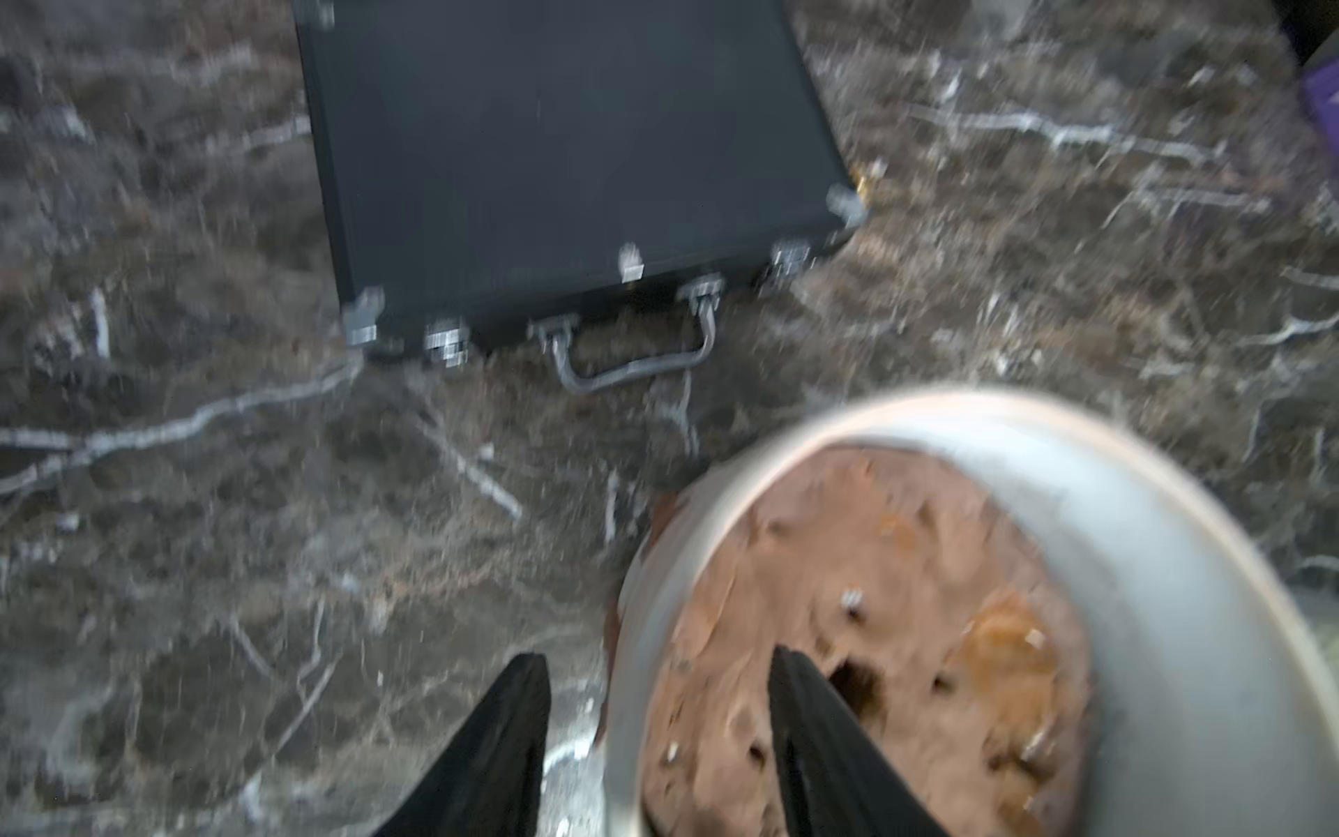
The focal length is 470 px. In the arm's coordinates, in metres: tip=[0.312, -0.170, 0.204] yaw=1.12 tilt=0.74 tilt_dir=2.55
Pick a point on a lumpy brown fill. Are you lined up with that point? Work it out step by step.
Lumpy brown fill: pixel (876, 568)
Spot straight below the gripper: (620, 586)
Offset right in the picture ≈ 0.094 m
Offset up in the picture ≈ 0.014 m
Picture right, in the arm's axes = (cos(yaw), sin(yaw)) = (cos(1.12), sin(1.12)) = (0.436, 0.900)
Picture up, in the arm's axes = (-sin(yaw), cos(yaw)) = (-0.900, 0.436)
Move = offset right × picture right + offset up × picture up = 0.094 × (0.436, 0.900) + 0.014 × (-0.900, 0.436) = (0.028, 0.091) m
Target = tip + move = (0.312, -0.170) + (0.028, 0.091) = (0.340, -0.079) m
Length of the move = √(0.028² + 0.091²) = 0.095 m
Lined up (within 0.02 m)? 0.095 ≥ 0.02, so no
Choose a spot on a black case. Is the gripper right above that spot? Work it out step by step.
Black case: pixel (569, 155)
Spot straight below the gripper: (620, 586)
Offset right in the picture ≈ -0.033 m
Offset up in the picture ≈ 0.223 m
Picture right, in the arm's axes = (cos(yaw), sin(yaw)) = (cos(1.12), sin(1.12)) = (0.436, 0.900)
Picture up, in the arm's axes = (-sin(yaw), cos(yaw)) = (-0.900, 0.436)
Move = offset right × picture right + offset up × picture up = -0.033 × (0.436, 0.900) + 0.223 × (-0.900, 0.436) = (-0.215, 0.068) m
Target = tip + move = (0.312, -0.170) + (-0.215, 0.068) = (0.097, -0.102) m
Length of the move = √((-0.215)² + 0.068²) = 0.225 m
Lined up (within 0.02 m)? 0.225 ≥ 0.02, so no
